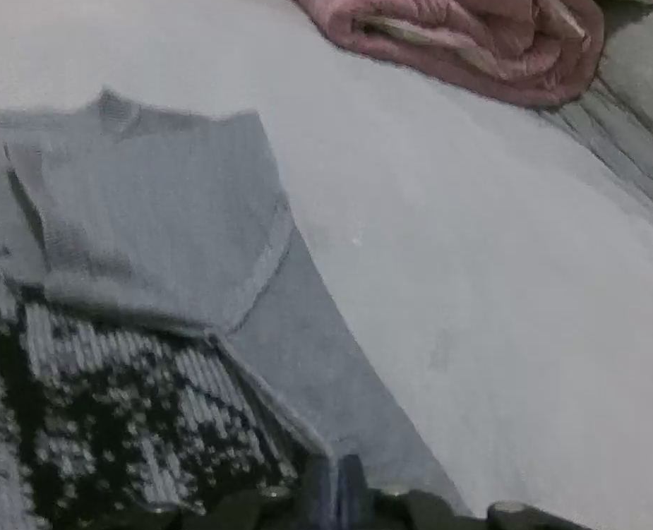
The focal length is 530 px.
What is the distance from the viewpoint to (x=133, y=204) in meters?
0.246

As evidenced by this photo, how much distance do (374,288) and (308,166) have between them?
0.418 ft

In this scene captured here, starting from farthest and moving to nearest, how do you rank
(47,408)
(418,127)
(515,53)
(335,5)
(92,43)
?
(515,53)
(335,5)
(418,127)
(92,43)
(47,408)

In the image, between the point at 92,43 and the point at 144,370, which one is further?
the point at 92,43

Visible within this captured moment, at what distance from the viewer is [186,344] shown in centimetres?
19.0

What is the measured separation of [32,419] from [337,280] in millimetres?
163

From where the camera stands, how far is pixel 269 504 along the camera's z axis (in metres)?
0.096

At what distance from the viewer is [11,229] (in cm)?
20.9

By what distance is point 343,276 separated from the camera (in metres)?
0.273

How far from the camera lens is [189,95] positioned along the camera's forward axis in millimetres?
404

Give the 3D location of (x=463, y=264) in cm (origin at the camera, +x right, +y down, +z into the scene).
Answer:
(8.6, -0.2, 32.7)

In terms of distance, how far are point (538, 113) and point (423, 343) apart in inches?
30.30

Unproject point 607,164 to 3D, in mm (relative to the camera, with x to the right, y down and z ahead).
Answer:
(441, -173, 747)

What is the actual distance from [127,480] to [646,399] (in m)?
0.301

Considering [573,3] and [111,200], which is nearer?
[111,200]

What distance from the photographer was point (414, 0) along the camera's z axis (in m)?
0.723

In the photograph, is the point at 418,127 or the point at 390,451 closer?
the point at 390,451

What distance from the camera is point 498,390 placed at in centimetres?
24.3

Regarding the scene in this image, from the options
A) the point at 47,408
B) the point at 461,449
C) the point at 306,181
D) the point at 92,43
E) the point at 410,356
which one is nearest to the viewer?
the point at 47,408

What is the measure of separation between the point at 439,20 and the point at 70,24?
0.529 metres

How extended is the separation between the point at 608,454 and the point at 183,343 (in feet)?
0.700

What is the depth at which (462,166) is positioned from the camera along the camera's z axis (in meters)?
0.478

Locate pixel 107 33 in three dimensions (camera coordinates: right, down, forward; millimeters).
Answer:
(-226, -251, 486)
